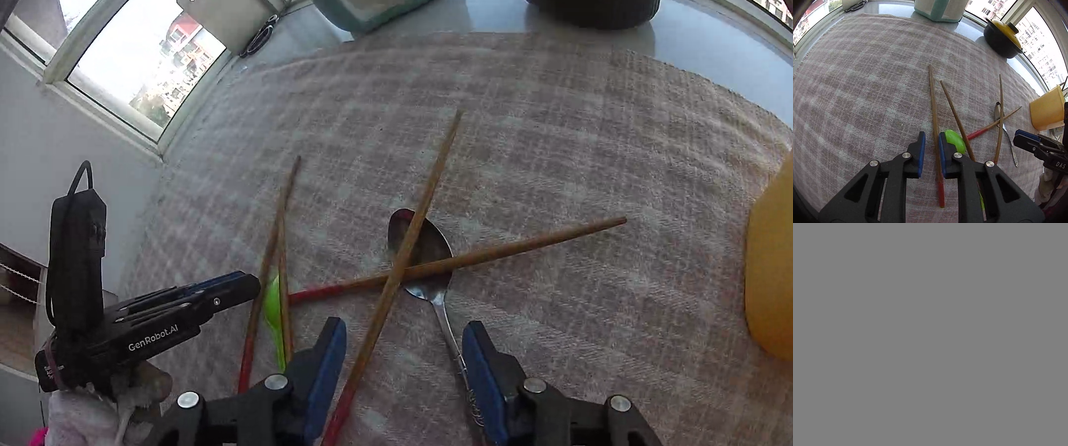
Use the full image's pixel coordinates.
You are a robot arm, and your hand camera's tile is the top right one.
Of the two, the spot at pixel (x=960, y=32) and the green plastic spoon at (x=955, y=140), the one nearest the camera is the green plastic spoon at (x=955, y=140).
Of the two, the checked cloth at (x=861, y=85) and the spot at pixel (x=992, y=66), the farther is the spot at pixel (x=992, y=66).
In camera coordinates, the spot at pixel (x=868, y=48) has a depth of 0.147 m.
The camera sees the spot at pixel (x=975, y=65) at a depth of 0.199 m.
